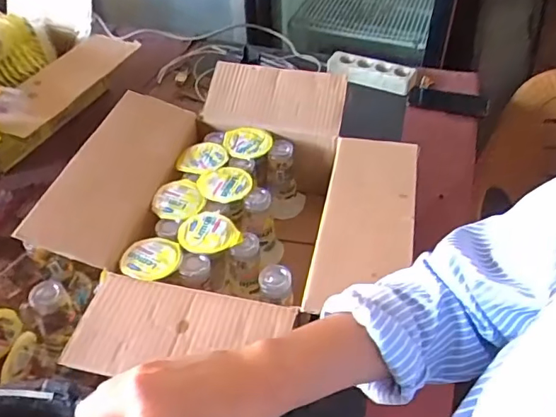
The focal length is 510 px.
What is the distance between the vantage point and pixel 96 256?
618mm

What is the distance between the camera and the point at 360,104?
4.002 ft

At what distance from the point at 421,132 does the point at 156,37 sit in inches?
27.79

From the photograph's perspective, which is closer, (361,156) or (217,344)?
(217,344)

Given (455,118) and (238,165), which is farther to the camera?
(455,118)

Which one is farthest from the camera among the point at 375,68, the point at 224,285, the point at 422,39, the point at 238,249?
the point at 422,39

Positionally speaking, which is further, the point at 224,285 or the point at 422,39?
the point at 422,39

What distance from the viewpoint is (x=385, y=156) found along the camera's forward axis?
0.769 metres

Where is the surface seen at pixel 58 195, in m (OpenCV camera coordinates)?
(-0.276, -0.016, 0.642)

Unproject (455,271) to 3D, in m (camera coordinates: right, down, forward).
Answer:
(0.128, 0.045, 0.366)

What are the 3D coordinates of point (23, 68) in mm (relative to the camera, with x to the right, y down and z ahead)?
(-472, -259, 947)

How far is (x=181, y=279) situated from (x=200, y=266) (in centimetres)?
2.9

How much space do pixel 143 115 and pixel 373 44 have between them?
100.1cm

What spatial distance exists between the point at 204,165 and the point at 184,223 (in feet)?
0.397

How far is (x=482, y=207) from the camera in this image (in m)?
1.258

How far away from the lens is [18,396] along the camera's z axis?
39.9 centimetres

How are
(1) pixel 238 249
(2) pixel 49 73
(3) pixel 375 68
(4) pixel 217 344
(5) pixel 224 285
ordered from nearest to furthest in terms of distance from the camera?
(4) pixel 217 344 → (1) pixel 238 249 → (5) pixel 224 285 → (2) pixel 49 73 → (3) pixel 375 68

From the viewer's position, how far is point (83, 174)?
681 millimetres

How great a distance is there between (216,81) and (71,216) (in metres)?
0.378

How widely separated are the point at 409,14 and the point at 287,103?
92.5 centimetres

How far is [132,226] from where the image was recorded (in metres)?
0.665

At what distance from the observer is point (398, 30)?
1557mm

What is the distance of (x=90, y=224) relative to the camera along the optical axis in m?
0.640
